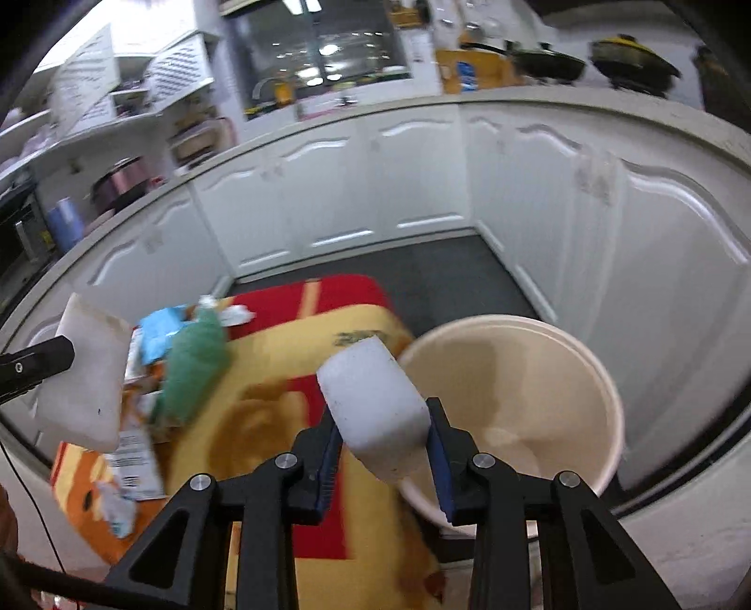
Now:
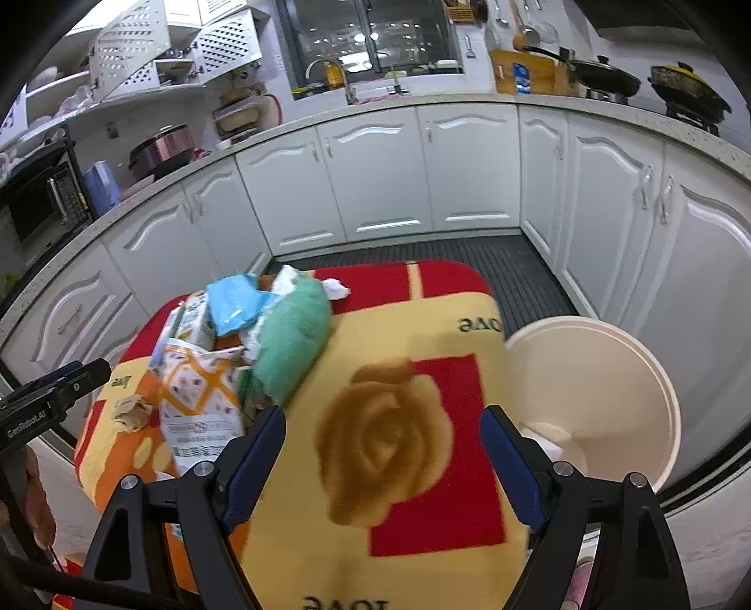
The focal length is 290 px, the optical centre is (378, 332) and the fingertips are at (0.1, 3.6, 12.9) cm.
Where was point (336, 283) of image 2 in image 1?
[241, 309]
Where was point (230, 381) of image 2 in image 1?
[139, 404]
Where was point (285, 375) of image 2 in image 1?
[184, 397]
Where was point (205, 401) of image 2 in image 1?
[123, 421]
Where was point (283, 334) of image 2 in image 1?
[180, 362]
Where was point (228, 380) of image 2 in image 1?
[137, 404]
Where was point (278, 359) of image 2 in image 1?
[176, 384]
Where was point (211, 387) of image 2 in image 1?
[126, 409]
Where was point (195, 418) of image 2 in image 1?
[119, 434]
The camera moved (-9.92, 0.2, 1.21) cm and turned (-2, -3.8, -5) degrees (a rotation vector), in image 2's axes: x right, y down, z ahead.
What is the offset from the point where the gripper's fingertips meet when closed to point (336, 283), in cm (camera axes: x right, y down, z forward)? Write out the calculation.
Match in image 1: (241, 309)
Lens distortion: too large to triangulate
Depth ≈ 33.3 cm
Right of the camera ≈ -5.0 cm
Down from the camera ≈ -5.8 cm
From the fingertips = (right, down, depth) − fingertips = (-5.0, -5.8, 33.3) − (0.1, 3.6, 12.9) = (-5.1, -9.4, 20.4) cm
Would the fingertips close on that exact spot? no
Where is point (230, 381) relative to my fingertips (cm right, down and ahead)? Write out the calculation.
Match in image 1: (139, 404)
Lens distortion: too large to triangulate
Depth ≈ 18.8 cm
Right of the camera ≈ -10.7 cm
Down from the camera ≈ 3.5 cm
From the fingertips = (right, down, depth) − fingertips = (-10.7, 3.5, 18.8) − (0.1, 3.6, 12.9) = (-10.8, -0.1, 5.9) cm
Would the fingertips close on that exact spot? no
